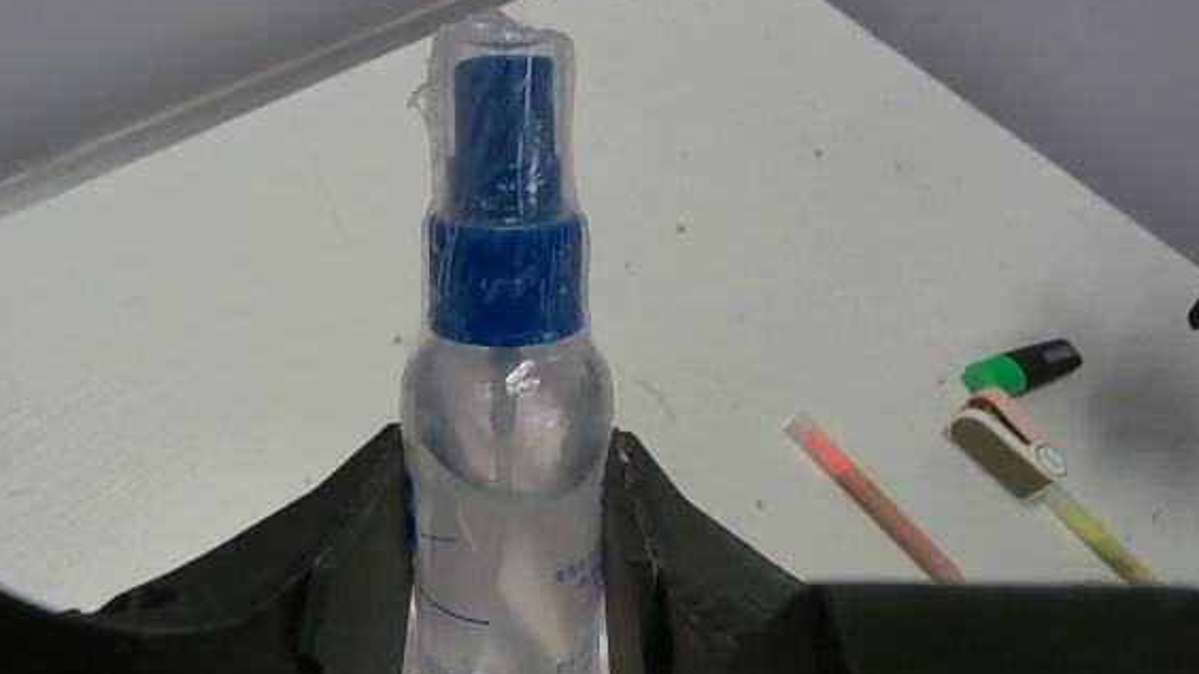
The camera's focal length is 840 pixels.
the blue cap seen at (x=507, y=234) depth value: 0.111 metres.
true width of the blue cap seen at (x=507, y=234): 0.017 metres.
